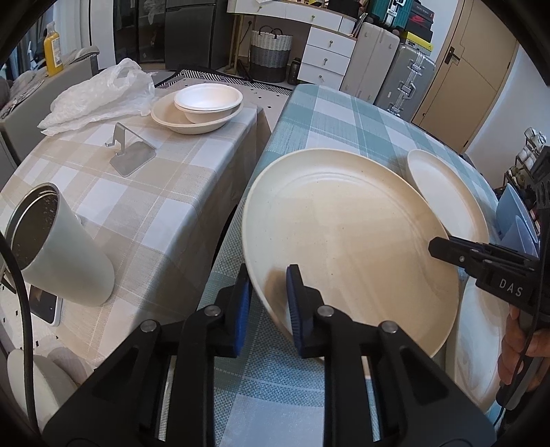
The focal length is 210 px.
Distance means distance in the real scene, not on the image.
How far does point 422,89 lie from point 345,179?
212.2 cm

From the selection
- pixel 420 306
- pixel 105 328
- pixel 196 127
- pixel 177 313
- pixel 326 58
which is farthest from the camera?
pixel 326 58

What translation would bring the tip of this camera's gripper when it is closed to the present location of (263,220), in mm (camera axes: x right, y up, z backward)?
(-4, 30, -30)

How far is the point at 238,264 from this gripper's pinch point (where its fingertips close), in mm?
50

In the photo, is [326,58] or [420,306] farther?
[326,58]

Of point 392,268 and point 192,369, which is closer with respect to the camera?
point 192,369

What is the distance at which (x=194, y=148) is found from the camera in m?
0.400

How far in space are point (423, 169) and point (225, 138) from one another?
0.425 metres

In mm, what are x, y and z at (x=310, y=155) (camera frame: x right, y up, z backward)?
(41, 59, -198)

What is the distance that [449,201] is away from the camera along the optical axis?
11.99 inches

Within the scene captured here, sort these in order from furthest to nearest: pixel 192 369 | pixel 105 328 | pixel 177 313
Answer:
pixel 177 313 → pixel 105 328 → pixel 192 369

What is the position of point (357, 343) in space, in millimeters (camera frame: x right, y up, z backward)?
(30, -43, -57)

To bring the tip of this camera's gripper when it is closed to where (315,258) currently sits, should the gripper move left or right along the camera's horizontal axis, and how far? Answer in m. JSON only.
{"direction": "right", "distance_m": 0.037}

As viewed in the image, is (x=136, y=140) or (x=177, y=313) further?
(x=136, y=140)

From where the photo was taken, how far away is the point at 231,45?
1812 mm

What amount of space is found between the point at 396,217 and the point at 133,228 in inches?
13.72

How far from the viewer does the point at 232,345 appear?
64 mm

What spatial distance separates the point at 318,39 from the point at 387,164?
1834 mm

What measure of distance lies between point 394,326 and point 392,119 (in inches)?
23.21

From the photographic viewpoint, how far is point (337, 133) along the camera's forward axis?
0.338 meters

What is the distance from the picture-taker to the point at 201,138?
421 mm

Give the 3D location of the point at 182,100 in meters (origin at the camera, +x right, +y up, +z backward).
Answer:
(-0.201, 0.268, -0.410)

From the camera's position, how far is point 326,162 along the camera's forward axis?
204 mm

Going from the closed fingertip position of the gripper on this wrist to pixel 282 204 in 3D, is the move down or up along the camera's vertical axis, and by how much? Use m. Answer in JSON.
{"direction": "up", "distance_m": 0.044}

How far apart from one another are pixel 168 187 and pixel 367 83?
202.4 centimetres

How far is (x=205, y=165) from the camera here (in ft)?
1.235

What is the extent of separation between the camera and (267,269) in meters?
0.138
